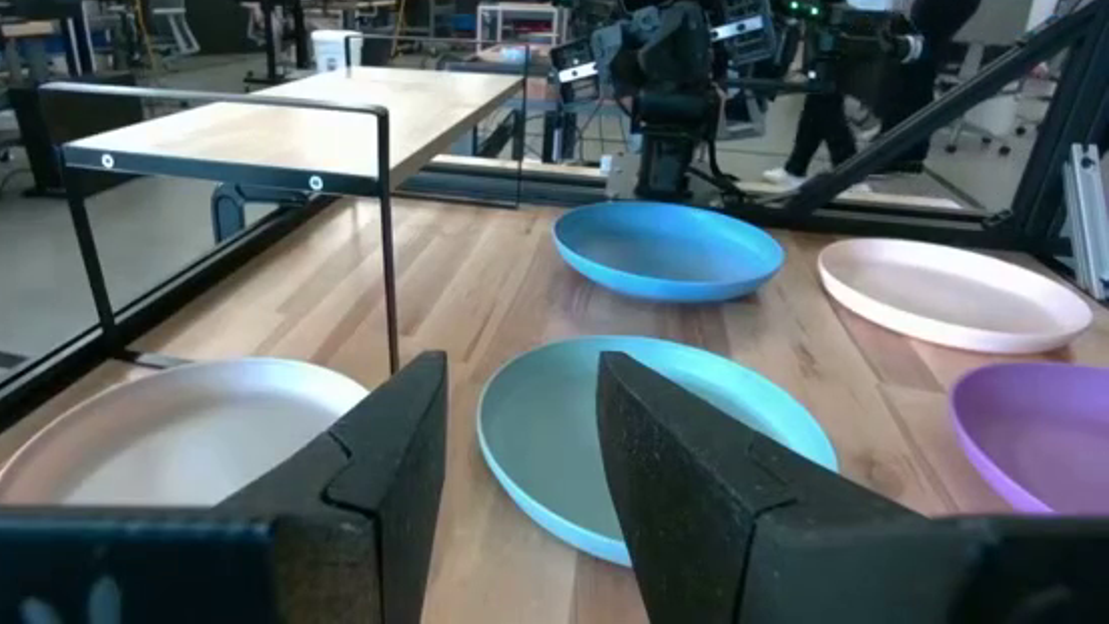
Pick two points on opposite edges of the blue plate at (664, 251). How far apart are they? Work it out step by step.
True size ≈ 19.1 cm
Edge pixels: (557, 242), (780, 262)
Size in the image = sqrt((780 - 557)^2 + (262 - 242)^2) = 224 px
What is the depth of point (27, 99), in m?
3.276
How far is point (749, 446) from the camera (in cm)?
7.2
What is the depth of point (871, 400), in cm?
40.8
